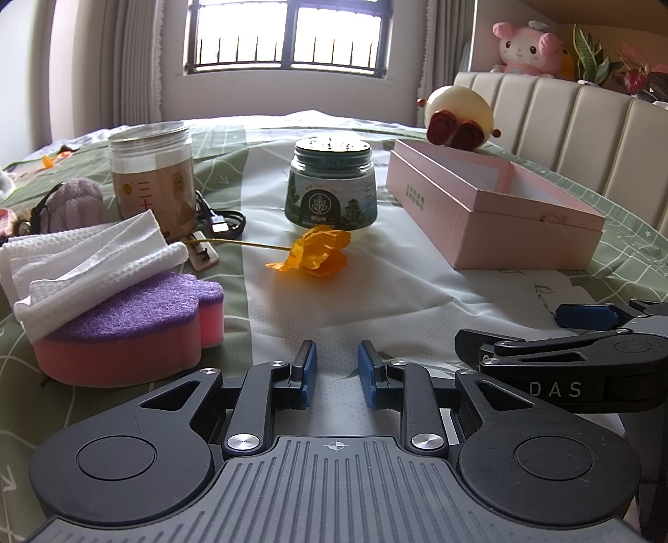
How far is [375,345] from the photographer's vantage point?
170 mm

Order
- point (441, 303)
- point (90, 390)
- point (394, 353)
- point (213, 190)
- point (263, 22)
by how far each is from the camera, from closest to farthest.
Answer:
point (90, 390) → point (394, 353) → point (441, 303) → point (213, 190) → point (263, 22)

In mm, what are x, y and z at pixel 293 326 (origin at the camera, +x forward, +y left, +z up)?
(177, 24, -29)

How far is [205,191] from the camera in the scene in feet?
1.133

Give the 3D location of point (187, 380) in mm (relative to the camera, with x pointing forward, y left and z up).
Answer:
(83, 45, -32)

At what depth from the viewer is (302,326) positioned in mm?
178

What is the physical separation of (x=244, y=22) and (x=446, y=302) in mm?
2320

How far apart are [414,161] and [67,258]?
31.8cm

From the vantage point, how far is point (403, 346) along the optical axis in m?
0.170

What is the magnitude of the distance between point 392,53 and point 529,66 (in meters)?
1.126

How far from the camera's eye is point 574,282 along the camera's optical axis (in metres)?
0.247

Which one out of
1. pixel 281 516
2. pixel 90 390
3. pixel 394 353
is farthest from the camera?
pixel 394 353

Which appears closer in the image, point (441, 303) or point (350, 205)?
point (441, 303)

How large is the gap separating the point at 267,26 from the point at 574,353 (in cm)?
237.0

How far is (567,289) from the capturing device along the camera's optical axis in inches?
9.33

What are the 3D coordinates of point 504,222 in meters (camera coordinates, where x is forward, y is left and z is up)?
(0.224, -0.136, 0.043)

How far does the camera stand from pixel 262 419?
0.069m

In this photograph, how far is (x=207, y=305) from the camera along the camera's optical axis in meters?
0.137

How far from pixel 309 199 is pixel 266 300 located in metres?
0.098

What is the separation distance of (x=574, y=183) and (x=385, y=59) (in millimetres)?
1787

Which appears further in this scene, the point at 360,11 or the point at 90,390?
the point at 360,11

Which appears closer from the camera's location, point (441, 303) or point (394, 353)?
point (394, 353)

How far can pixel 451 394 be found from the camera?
0.088m
